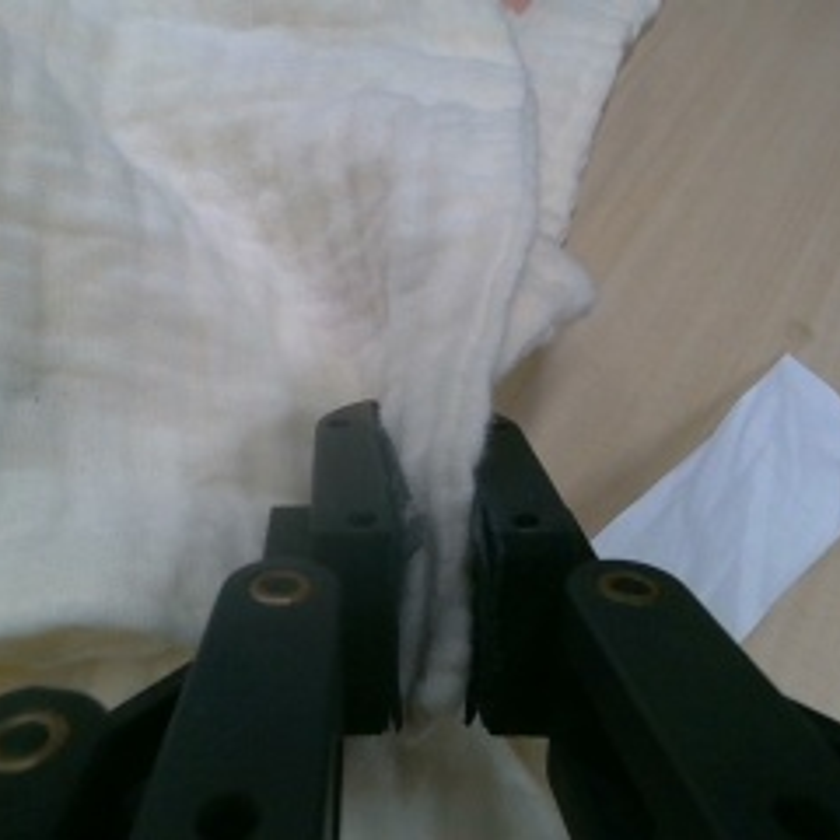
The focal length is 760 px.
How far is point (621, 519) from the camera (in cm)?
12.0
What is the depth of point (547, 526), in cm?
7.4
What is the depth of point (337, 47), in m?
0.157
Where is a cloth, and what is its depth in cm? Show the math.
Position in the image: (775, 484)
Endpoints: (695, 452), (813, 562)
Span in the image = sqrt((813 - 695)**2 + (562 - 452)**2) = 161 px
Real span ~ 2.6 cm
Depth = focal length * real span / span in the image = 760 * 2.6 / 161 = 12.3 cm
